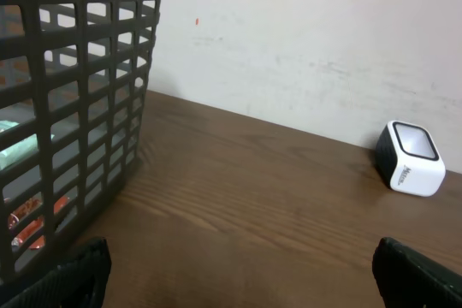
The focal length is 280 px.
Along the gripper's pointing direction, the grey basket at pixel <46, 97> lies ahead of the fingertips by 3.2 in.
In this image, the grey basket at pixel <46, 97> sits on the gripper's left.
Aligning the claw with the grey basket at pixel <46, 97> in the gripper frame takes 4.3 in to the left and 1.3 in up.
